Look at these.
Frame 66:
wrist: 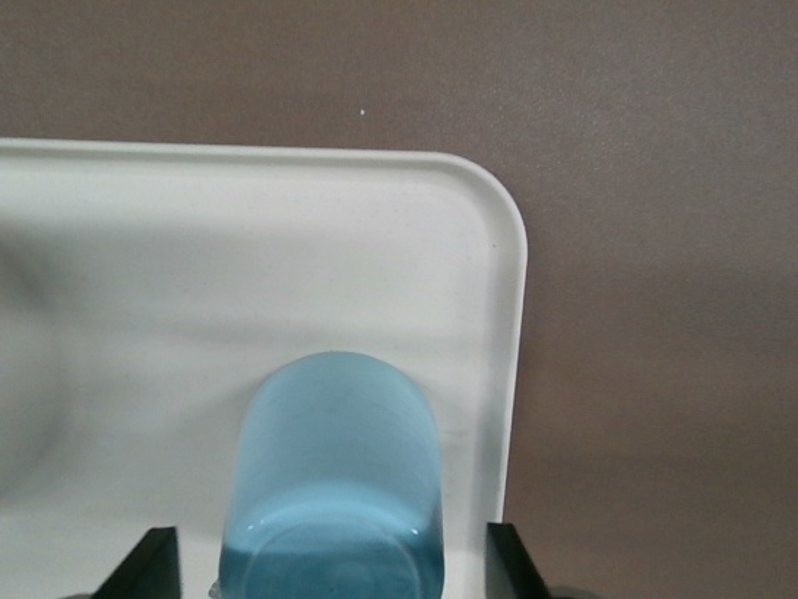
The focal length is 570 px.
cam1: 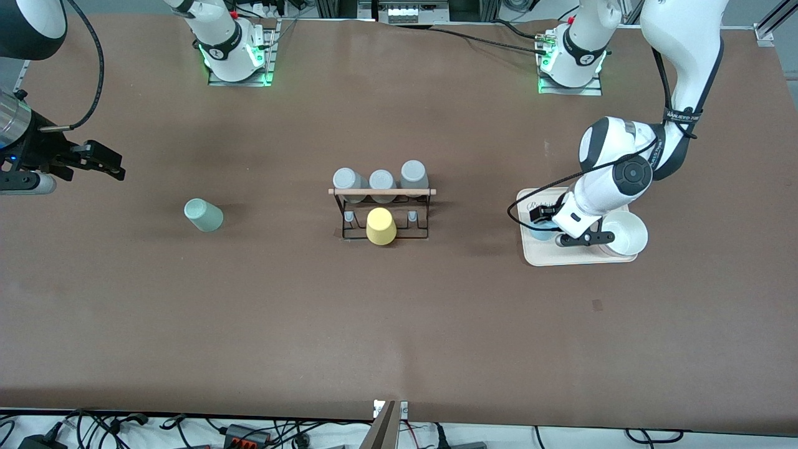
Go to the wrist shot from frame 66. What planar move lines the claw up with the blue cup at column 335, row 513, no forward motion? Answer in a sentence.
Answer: The offset is 0.3 cm to the right and 2.3 cm up.
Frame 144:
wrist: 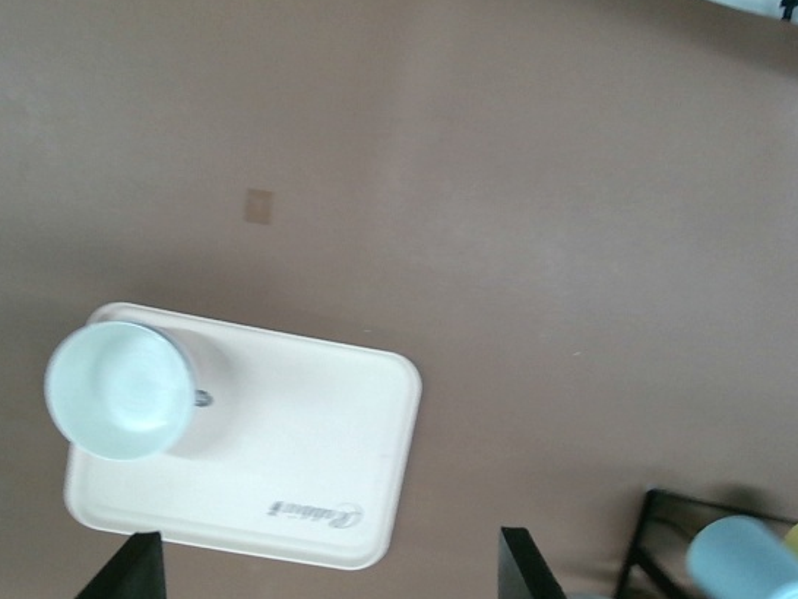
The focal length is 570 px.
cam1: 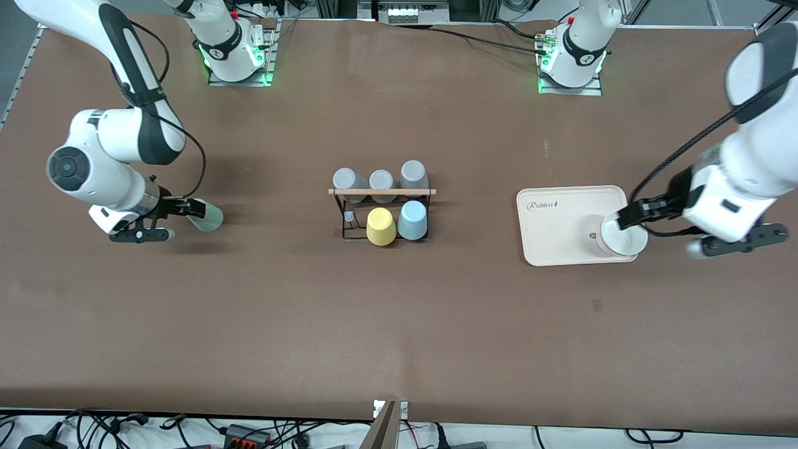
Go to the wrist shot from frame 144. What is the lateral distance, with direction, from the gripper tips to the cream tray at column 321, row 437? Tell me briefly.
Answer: Estimate: 3.6 cm to the left.
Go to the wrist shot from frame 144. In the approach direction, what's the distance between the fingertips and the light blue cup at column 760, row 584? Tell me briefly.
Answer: Approximately 24.7 cm.
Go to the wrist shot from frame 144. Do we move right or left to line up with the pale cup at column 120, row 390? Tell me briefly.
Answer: Left, judging by the image.
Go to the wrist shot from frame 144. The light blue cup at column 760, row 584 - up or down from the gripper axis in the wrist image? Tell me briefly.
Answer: Down, toward the light blue cup at column 760, row 584.
